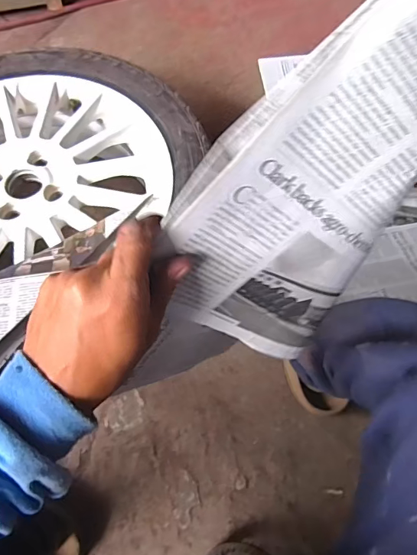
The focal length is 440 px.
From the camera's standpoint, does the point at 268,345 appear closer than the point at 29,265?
Yes

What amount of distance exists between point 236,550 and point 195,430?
0.542 feet

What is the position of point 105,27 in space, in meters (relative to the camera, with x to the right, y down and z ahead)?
(-0.263, -0.642, 1.099)

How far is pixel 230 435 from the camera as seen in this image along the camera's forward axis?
689 millimetres

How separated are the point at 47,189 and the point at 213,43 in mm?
615

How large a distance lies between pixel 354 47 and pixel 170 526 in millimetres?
639

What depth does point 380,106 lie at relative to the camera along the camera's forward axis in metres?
0.219

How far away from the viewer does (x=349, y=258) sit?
298 millimetres

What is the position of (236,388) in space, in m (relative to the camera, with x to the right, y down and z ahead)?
(0.043, 0.177, 0.713)

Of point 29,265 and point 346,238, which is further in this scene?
point 29,265

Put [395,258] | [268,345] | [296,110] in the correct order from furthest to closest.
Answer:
[395,258]
[268,345]
[296,110]

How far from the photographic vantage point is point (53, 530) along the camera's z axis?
23.16 inches

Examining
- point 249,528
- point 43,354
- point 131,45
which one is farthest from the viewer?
point 131,45

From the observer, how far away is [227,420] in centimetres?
69.7

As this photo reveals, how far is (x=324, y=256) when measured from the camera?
0.289 metres

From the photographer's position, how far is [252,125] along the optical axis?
0.213 meters

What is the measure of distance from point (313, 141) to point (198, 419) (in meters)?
0.554

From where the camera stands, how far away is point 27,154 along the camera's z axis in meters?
0.663

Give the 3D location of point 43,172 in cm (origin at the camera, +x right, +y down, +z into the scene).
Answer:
(-25.3, -16.1, 65.1)

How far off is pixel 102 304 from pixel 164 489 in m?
0.527

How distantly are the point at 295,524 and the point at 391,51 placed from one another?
0.628 m

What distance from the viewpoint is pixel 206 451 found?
26.60 inches
